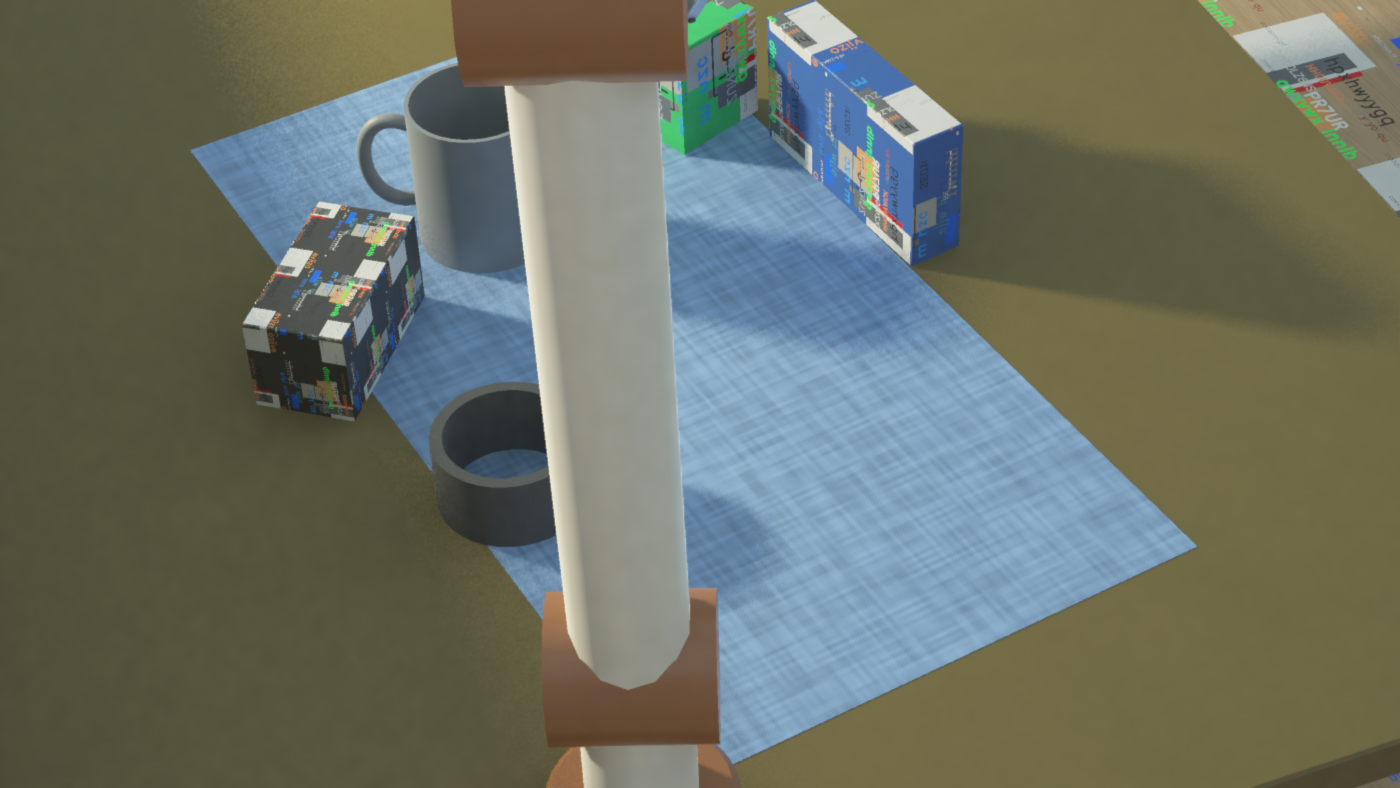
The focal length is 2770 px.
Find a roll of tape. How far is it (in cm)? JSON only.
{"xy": [480, 436], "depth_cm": 166.1}
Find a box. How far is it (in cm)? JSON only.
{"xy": [334, 311], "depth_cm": 167.4}
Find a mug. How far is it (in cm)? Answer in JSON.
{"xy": [455, 172], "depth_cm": 174.9}
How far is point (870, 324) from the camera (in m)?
1.750
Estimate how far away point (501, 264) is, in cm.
179.9
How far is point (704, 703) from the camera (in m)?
1.330
